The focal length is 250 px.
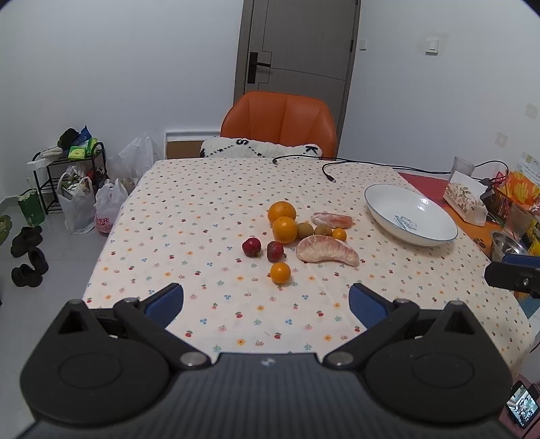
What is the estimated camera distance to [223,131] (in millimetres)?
979

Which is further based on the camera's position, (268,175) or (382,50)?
(382,50)

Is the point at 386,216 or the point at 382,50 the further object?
the point at 382,50

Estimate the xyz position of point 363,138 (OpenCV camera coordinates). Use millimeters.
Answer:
(689, -624, 1640)

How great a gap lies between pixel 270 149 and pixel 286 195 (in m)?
0.52

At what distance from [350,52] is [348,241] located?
1.88 metres

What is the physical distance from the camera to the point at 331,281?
0.31 metres

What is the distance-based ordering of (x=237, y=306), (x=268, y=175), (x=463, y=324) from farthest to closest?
(x=268, y=175) > (x=237, y=306) > (x=463, y=324)

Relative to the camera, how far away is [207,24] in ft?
4.17

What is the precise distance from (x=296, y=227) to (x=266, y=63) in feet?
5.38

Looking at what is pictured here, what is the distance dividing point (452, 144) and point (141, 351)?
131.5cm

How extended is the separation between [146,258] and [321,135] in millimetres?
860

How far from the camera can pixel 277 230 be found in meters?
0.35

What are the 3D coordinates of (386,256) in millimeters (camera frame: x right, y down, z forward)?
(188, 48, 364)

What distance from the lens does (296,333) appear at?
9.55 inches

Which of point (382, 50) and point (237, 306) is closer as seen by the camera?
point (237, 306)

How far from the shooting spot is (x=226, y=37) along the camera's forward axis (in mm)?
1363

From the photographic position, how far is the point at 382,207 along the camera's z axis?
484 millimetres

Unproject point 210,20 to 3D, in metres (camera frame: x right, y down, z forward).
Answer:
(-0.391, -1.406, 1.263)

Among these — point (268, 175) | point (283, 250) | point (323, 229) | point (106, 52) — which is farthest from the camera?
point (106, 52)

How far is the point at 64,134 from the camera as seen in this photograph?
1310 mm

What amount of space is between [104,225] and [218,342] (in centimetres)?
151.7

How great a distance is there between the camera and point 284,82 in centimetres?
163.3
